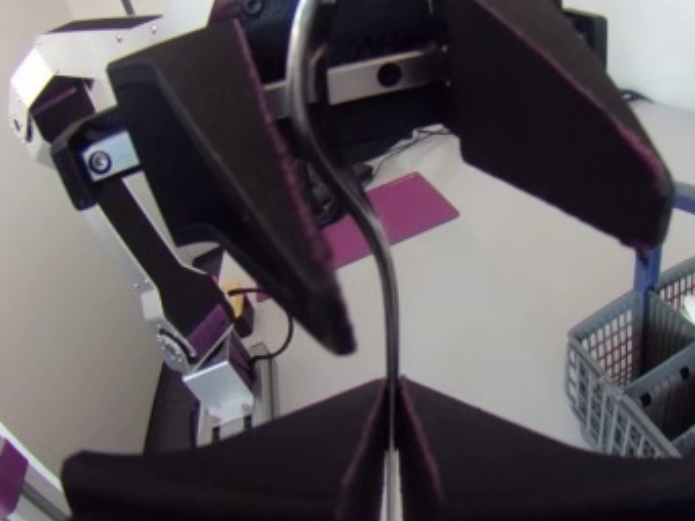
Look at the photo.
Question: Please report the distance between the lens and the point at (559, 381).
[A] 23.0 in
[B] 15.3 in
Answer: [B]

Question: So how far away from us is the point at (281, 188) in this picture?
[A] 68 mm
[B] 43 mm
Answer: [A]

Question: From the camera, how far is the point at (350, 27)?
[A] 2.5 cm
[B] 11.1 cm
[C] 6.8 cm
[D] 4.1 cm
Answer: [B]

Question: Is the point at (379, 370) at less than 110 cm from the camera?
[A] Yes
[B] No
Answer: [A]

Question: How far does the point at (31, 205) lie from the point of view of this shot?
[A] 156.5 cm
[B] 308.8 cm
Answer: [A]

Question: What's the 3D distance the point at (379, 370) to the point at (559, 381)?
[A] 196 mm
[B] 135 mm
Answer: [A]

